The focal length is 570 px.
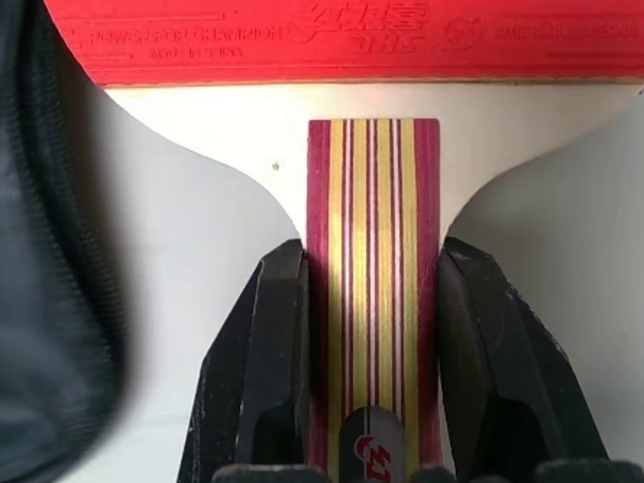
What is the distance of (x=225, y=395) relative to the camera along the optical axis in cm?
8.2

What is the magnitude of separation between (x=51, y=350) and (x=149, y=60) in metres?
0.086

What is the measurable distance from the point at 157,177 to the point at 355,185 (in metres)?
0.075

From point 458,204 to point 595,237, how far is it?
0.060 meters

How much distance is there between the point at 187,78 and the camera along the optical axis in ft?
0.378

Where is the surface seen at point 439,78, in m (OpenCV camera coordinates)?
(0.024, -0.033, 0.113)

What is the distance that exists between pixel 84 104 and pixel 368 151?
0.322ft

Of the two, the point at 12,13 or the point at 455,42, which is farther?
the point at 12,13

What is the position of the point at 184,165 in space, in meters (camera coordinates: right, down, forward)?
(-0.040, -0.022, 0.164)

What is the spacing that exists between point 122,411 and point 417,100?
11.6 cm

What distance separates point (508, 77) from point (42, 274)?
0.128 meters

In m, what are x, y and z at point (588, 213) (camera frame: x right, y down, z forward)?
(0.072, -0.008, 0.153)

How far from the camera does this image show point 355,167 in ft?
0.374

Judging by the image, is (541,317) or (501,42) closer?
(501,42)

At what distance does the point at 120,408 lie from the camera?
16.0cm

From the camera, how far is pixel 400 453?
11.0cm

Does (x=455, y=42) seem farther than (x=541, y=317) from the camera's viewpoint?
No

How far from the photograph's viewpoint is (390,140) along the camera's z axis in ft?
0.373

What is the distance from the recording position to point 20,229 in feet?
0.511

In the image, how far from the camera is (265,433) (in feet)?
0.257

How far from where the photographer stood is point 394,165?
0.371ft
